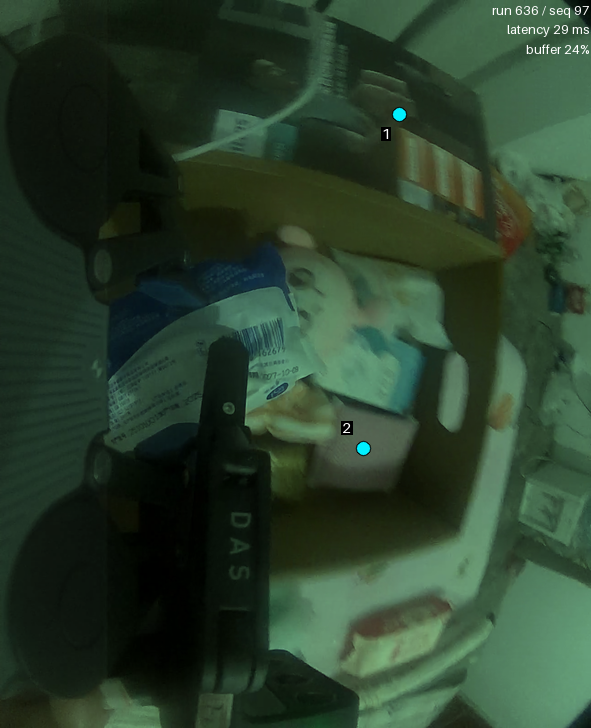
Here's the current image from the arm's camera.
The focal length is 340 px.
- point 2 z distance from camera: 32.6 cm.
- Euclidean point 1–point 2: 47.9 cm.
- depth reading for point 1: 38.9 cm.
